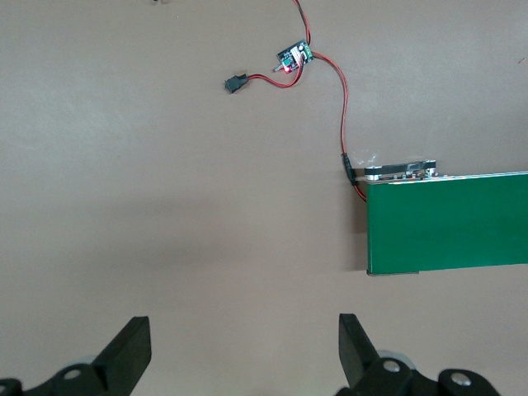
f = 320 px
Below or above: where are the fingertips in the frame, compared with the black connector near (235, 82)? below
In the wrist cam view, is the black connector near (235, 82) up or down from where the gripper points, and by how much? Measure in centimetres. 22.3 up
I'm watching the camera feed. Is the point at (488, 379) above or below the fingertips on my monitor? below
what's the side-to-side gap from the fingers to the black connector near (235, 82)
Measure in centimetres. 4.1 left
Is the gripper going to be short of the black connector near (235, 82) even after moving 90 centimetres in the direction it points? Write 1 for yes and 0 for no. 0
